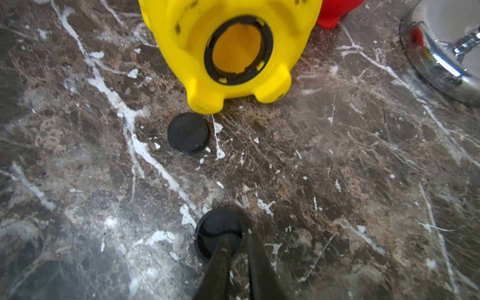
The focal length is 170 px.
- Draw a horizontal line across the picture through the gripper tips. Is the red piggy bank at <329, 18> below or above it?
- above
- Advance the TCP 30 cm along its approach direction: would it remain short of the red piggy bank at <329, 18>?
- no
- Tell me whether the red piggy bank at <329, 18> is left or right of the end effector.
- right
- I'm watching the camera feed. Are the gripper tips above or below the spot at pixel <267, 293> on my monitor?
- above
